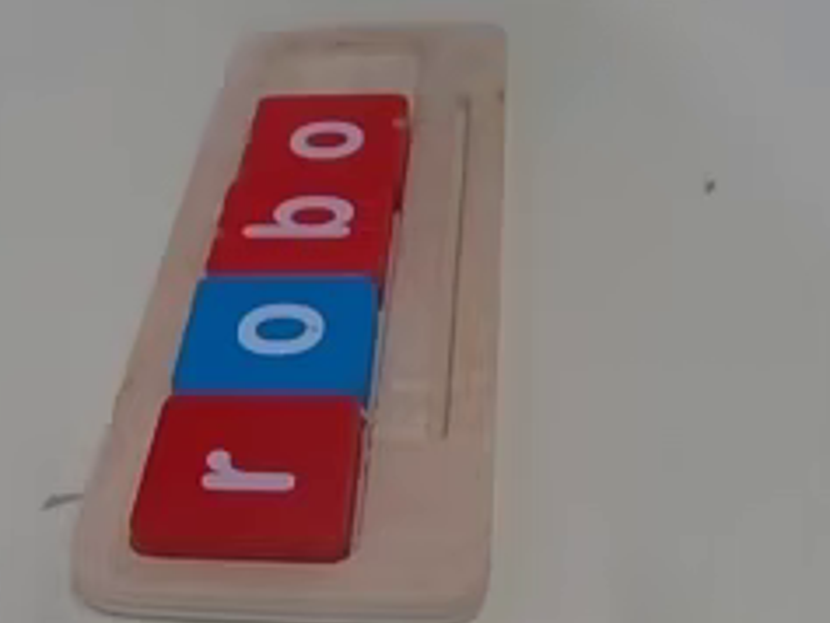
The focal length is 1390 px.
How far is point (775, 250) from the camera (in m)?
0.246
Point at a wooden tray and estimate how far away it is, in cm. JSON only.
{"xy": [418, 568], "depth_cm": 19.3}
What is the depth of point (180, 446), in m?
0.207
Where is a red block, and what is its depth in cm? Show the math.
Position in the image: (246, 477)
Opposite edges: (141, 479), (358, 479)
Apparent span = 358 - 141 = 217 px
Physical span: about 3.2 cm
Distance = focal length * physical span / apparent span = 1390 * 3.2 / 217 = 20.5 cm
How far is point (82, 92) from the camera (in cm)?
30.4
